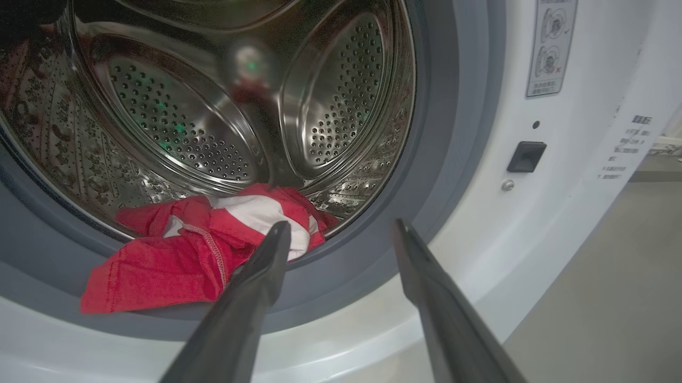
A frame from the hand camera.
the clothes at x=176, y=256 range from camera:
21.8 cm
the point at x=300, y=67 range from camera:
42.6 cm
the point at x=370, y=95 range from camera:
46.3 cm
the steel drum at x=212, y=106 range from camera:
44.6 cm
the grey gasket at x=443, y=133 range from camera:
15.9 cm
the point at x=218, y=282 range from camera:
23.0 cm
